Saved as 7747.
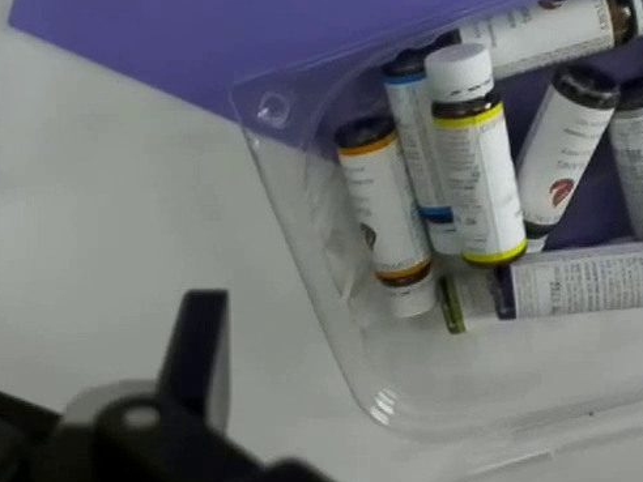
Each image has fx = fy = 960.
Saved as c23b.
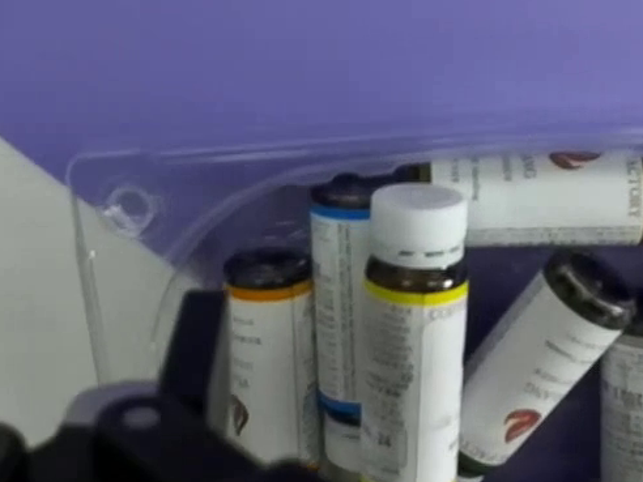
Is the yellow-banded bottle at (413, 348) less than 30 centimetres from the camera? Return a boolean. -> True
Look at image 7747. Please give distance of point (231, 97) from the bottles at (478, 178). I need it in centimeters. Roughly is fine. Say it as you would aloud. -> Ten centimetres
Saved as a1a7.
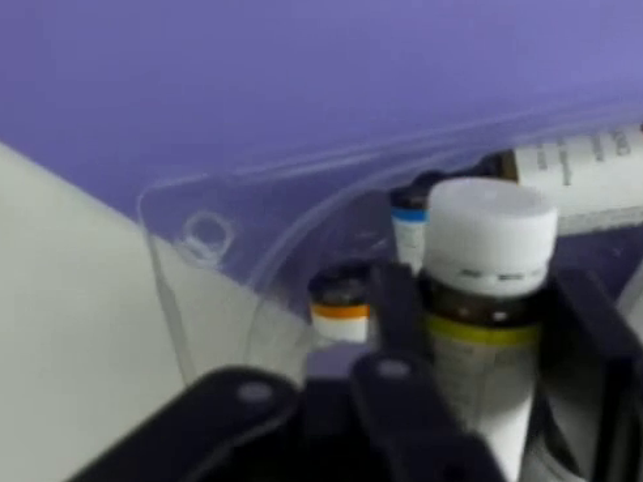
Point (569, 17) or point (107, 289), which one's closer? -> Point (569, 17)
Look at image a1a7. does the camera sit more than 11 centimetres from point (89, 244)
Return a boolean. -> True
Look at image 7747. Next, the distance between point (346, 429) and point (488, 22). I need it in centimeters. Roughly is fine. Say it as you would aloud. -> Nineteen centimetres
